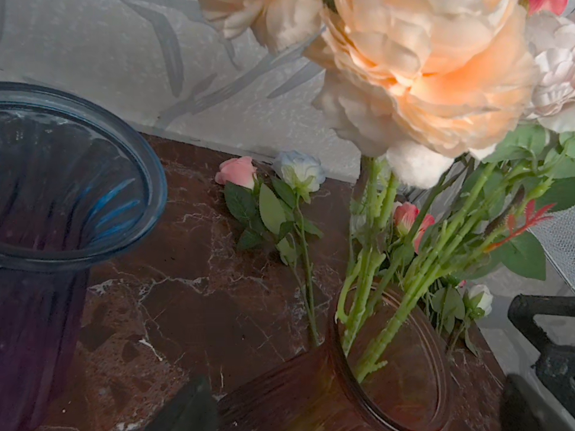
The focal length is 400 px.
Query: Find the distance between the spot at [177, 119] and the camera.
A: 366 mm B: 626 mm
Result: B: 626 mm
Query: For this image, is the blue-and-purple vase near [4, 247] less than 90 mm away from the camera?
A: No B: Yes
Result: A: No
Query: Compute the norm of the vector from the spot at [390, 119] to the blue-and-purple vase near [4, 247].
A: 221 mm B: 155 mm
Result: B: 155 mm
